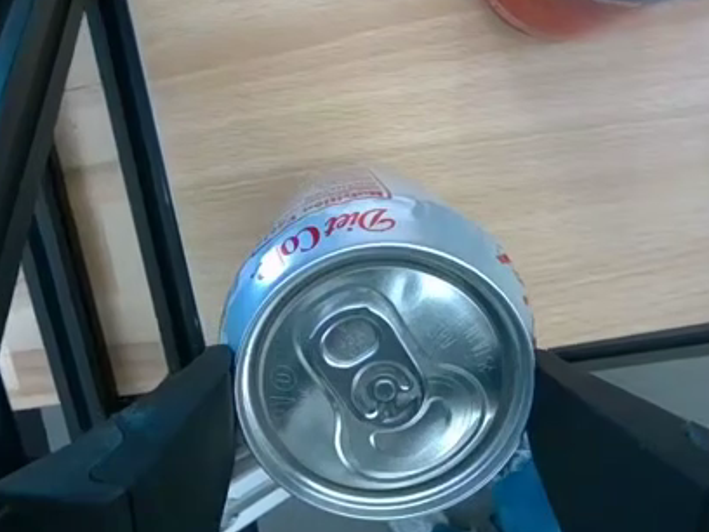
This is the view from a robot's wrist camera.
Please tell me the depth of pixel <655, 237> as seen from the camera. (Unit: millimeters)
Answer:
222 mm.
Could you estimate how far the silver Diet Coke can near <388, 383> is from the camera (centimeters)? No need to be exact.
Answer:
10 cm.
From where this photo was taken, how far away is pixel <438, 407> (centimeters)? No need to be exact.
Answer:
10 cm.
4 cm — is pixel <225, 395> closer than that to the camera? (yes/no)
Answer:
No.
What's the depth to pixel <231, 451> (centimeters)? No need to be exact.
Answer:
9 cm.
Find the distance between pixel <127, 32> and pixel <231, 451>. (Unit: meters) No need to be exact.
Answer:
0.17 m.
